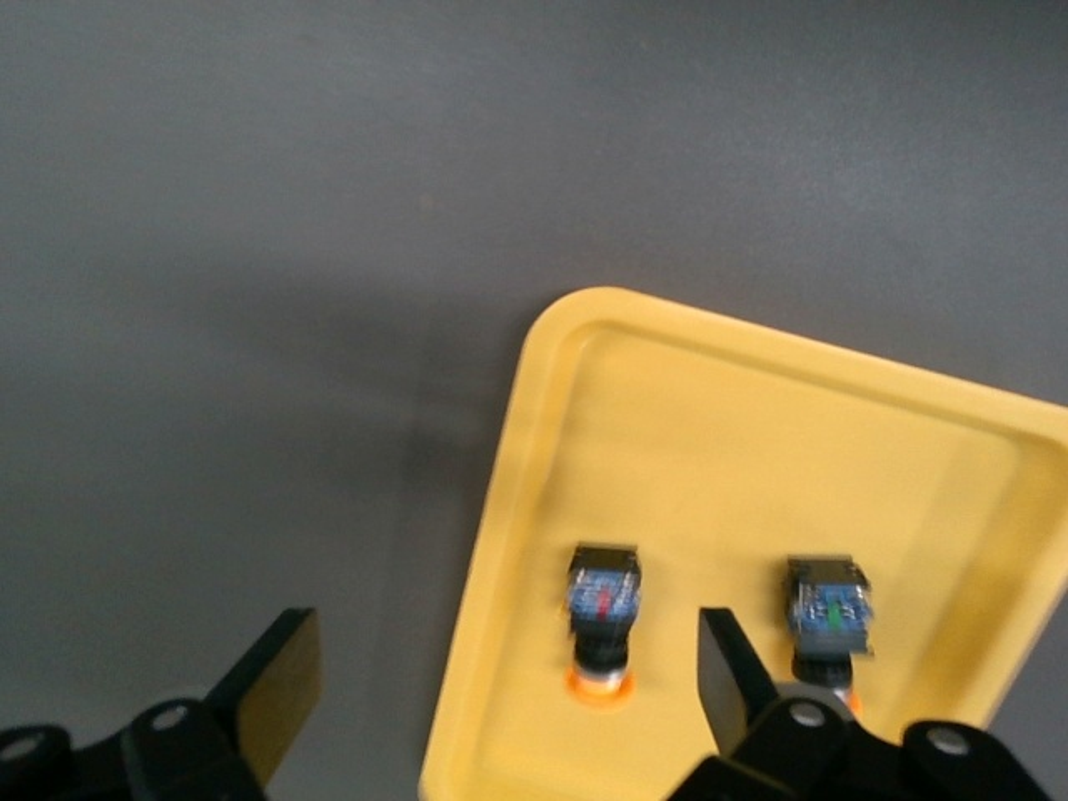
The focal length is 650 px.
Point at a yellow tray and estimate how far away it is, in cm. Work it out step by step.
Location: (718, 443)
Edges: (480, 534), (1020, 662)
Size in pixels = √((1020 - 480)² + (662 - 534)²) = 555 px
Physical size ≈ 26.5 cm
Distance from the camera = focal length · physical size / size in pixels = 650 · 26.5 / 555 = 31.0 cm
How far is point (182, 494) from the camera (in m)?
0.370
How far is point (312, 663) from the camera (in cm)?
14.9
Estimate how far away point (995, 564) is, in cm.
30.9
